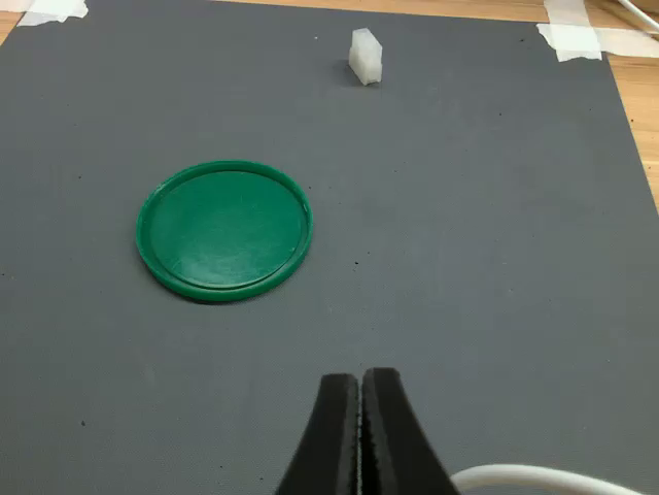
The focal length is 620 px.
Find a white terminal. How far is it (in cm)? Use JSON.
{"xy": [365, 59], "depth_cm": 38.7}
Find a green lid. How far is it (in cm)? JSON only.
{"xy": [224, 227], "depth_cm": 31.6}
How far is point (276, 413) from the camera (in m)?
0.26
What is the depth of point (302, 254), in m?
0.30
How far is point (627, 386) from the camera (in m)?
0.27
